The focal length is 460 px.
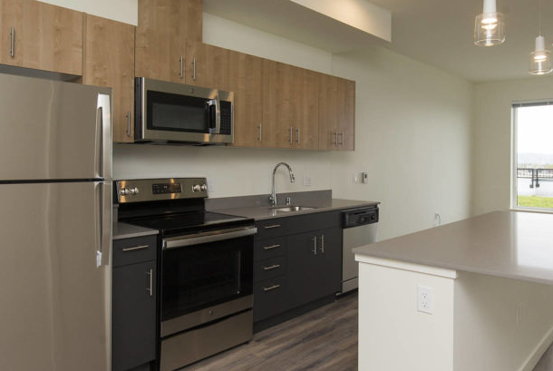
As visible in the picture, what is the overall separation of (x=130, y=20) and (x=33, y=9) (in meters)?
0.86

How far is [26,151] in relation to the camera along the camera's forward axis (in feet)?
6.91

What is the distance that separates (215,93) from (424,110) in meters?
4.39

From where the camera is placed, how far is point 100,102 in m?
2.34

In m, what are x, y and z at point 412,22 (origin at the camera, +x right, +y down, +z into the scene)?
(1.39, -1.66, 4.73)

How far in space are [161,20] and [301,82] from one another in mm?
1450

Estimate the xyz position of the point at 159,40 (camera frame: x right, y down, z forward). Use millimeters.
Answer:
(-763, -944, 3103)

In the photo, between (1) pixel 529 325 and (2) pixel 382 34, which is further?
(2) pixel 382 34

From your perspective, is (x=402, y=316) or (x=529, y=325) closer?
(x=402, y=316)

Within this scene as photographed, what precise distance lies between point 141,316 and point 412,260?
1.63 metres

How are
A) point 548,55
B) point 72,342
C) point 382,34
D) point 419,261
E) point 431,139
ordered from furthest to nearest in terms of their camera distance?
point 431,139 → point 382,34 → point 548,55 → point 72,342 → point 419,261

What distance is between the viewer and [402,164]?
20.6 ft

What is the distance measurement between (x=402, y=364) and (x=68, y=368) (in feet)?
5.24

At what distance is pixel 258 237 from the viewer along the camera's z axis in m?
3.44

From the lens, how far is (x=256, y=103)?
3785 millimetres

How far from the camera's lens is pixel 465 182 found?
830 centimetres

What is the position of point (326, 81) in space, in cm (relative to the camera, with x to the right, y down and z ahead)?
(50, -101, 452)

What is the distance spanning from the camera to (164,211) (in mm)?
3384

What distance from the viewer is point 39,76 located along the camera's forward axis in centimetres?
276

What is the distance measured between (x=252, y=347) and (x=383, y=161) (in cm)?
340

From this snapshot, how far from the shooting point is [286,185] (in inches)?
180

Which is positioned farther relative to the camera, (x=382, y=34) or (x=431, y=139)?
(x=431, y=139)

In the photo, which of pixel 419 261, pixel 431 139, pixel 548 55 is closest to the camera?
pixel 419 261
